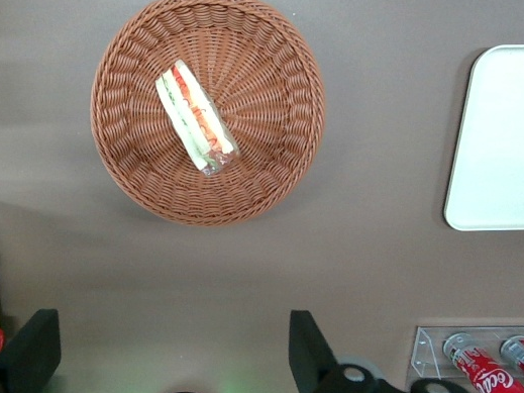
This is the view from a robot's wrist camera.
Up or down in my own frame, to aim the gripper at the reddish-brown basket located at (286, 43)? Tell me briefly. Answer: The gripper should go up.
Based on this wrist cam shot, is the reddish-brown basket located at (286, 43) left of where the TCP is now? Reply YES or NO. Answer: NO.
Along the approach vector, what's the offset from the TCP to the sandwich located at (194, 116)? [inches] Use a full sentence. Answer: Projected onto the approach axis, the distance from the fingertips to the sandwich located at (194, 116) comes to 12.0 inches.
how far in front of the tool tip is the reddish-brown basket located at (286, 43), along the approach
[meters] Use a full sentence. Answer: The reddish-brown basket located at (286, 43) lies ahead of the gripper tips, along the gripper axis, by 0.341 meters.
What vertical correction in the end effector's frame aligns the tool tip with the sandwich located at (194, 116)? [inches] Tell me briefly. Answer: It's 3.5 inches up.
